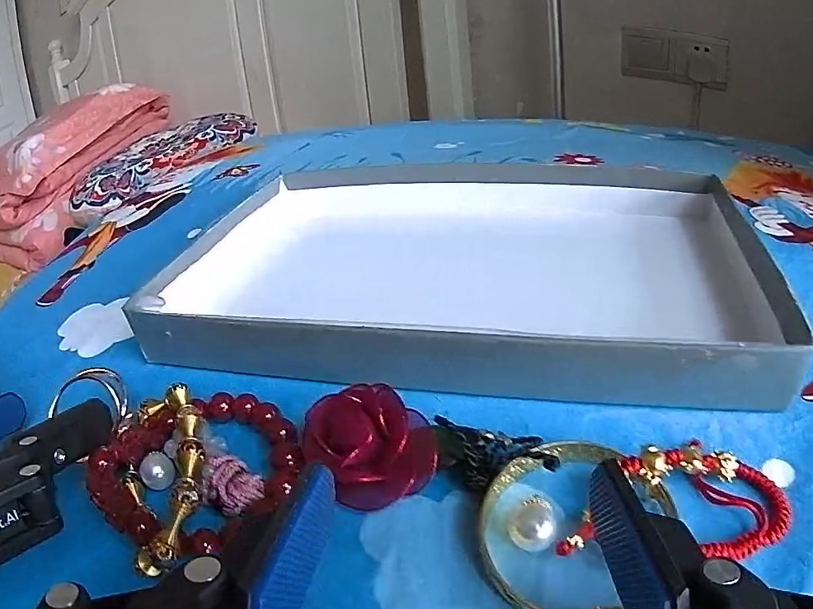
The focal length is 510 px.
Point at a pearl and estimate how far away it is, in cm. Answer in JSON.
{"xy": [533, 517], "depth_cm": 13.7}
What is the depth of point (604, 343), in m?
0.161
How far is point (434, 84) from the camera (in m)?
0.797
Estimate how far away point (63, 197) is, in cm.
83.2
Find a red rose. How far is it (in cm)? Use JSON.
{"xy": [377, 450], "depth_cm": 15.0}
